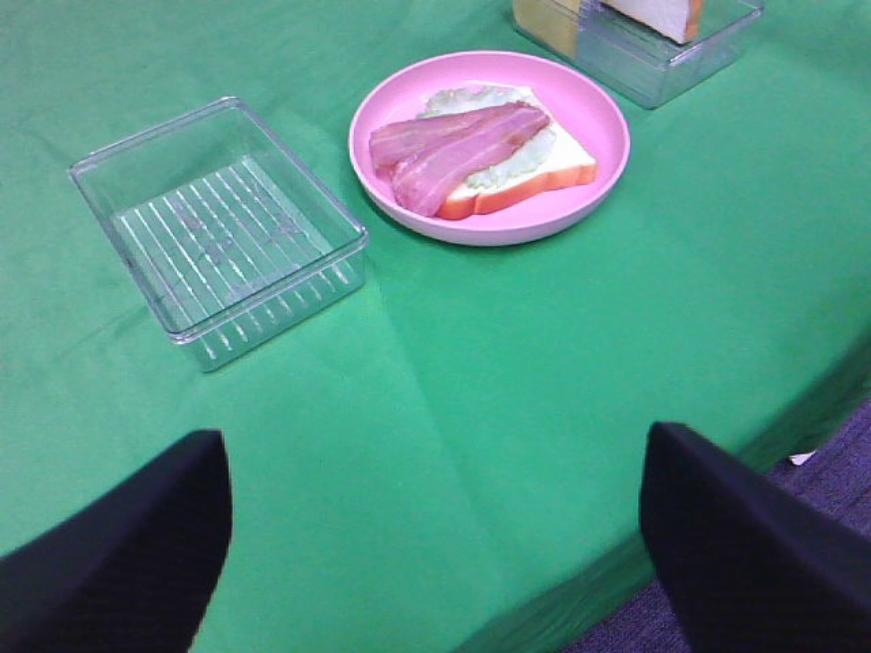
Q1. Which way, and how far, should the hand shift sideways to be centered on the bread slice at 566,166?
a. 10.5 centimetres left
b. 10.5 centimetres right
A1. b.

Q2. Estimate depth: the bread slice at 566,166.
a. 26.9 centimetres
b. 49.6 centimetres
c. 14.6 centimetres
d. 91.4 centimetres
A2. b.

